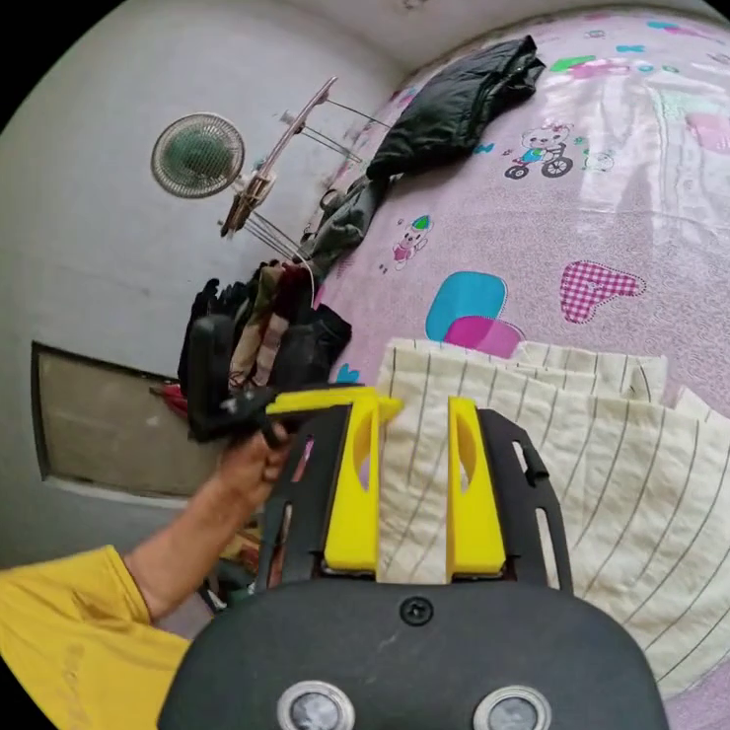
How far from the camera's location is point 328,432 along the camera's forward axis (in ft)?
0.315

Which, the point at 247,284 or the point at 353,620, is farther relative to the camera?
the point at 247,284

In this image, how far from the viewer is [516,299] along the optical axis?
1.072ft

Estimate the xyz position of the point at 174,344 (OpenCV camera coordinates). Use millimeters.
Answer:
(-1065, -136, 1373)

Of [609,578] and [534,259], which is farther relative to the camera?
[534,259]

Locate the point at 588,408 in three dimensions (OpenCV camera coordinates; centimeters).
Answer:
(19.0, 3.3, 18.5)

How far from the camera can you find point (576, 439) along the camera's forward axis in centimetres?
18.4

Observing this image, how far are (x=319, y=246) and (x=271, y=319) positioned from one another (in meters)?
0.342

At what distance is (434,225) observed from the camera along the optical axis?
0.528m

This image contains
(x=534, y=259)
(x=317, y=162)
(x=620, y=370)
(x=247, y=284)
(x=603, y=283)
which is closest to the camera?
(x=620, y=370)

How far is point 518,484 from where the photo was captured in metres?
0.068

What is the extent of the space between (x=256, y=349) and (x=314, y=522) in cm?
110.2

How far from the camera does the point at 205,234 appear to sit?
126.2 cm

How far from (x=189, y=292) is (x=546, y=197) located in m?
1.567

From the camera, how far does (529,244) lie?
0.331m

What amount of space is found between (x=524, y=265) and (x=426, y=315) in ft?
0.596

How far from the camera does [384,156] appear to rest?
0.675 metres

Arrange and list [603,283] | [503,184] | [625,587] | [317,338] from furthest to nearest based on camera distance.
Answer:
1. [317,338]
2. [503,184]
3. [603,283]
4. [625,587]

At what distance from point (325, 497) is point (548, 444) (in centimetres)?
21.7

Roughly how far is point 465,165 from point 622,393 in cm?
58.5

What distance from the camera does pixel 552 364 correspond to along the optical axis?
24.3cm

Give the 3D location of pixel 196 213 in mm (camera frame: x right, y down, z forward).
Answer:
(-880, -781, 1199)

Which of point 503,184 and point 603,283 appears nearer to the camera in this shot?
point 603,283
